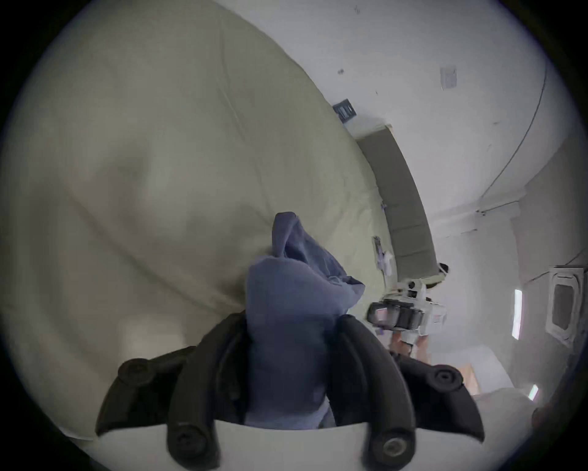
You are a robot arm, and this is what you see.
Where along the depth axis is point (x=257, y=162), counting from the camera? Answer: Approximately 19.3 centimetres.
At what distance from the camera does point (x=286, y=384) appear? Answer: Approximately 6.7 centimetres.
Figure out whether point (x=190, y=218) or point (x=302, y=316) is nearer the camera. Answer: Point (x=302, y=316).
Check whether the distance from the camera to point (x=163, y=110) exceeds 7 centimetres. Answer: Yes.
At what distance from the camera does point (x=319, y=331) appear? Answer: Approximately 8.4 centimetres.
